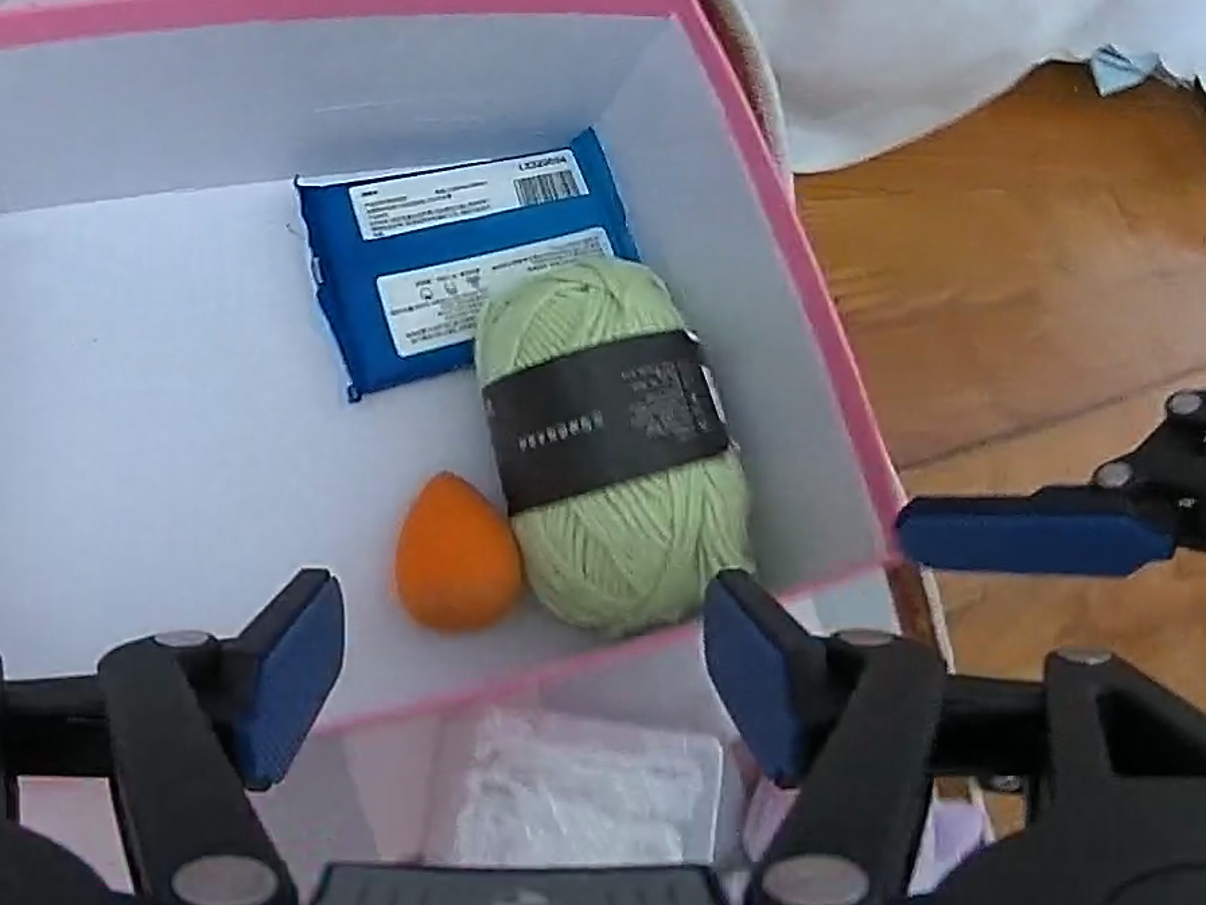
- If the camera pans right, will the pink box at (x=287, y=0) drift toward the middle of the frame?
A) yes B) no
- B)
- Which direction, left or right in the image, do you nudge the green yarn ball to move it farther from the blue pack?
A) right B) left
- A)
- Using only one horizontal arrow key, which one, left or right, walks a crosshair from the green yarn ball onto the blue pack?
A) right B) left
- B)
